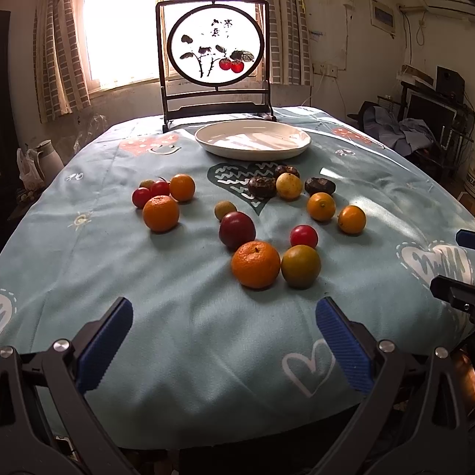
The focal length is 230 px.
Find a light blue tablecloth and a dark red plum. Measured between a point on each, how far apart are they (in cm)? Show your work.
Light blue tablecloth: at (164, 332), depth ≈ 16.2 cm
Dark red plum: at (237, 230), depth ≈ 22.8 cm
Difference across the image ≈ 10.0 cm
Depth difference = 22.8 - 16.2 = 6.6 cm
Distance = √(difference across the image² + depth difference²) = √(10.0² + 6.6²) = 12.0 cm
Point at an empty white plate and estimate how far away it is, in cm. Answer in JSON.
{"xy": [253, 138], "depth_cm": 51.4}
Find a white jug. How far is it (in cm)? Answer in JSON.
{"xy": [48, 159], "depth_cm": 79.9}
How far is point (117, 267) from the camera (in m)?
0.224
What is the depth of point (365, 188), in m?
0.330
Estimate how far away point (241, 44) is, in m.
0.518
